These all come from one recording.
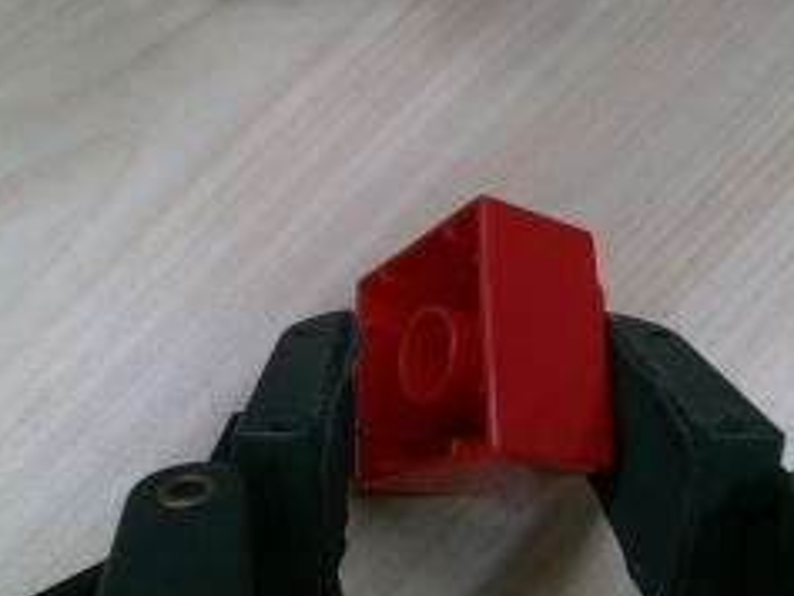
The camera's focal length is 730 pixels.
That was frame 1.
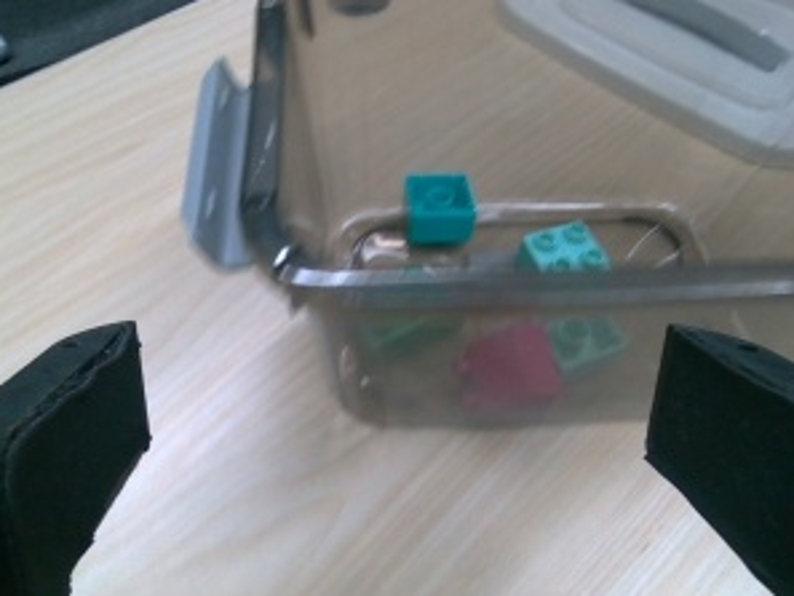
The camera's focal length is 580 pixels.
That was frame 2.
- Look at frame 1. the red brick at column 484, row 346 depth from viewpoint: 7.9 cm.
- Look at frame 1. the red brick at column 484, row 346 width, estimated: 3.1 cm.
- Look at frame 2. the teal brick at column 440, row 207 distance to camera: 29.2 cm.
